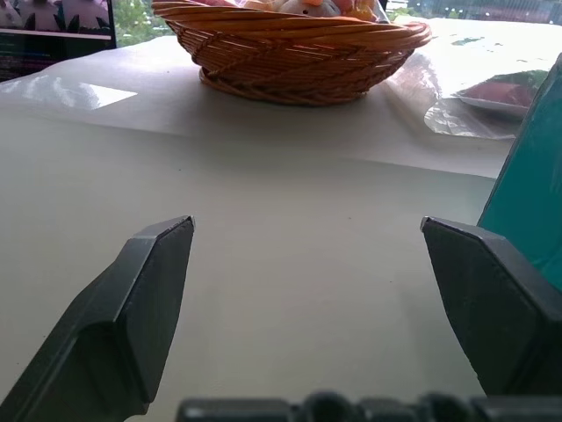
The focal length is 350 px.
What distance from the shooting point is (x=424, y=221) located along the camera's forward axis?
10.2 cm

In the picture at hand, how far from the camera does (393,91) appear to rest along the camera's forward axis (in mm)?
333

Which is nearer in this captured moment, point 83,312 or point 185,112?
point 83,312

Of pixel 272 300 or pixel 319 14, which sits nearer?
pixel 272 300

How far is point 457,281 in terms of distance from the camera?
0.083 metres

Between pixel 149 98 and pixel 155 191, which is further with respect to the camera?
pixel 149 98

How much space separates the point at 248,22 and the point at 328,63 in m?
0.057

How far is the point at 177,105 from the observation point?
0.264 metres

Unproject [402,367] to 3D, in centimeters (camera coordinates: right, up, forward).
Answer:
(3.4, -4.4, 9.7)

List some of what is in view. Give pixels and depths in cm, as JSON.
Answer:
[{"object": "wicker basket", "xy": [290, 53], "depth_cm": 22.7}]

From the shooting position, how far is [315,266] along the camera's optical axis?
0.134 meters

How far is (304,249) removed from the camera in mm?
142

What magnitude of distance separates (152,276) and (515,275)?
7.1cm

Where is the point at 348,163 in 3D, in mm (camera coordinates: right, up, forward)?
(40, 29, 207)

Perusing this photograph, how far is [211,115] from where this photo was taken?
0.819 ft

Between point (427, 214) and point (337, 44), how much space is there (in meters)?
0.124

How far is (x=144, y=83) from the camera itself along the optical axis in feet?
0.987

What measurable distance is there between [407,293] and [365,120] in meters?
0.181
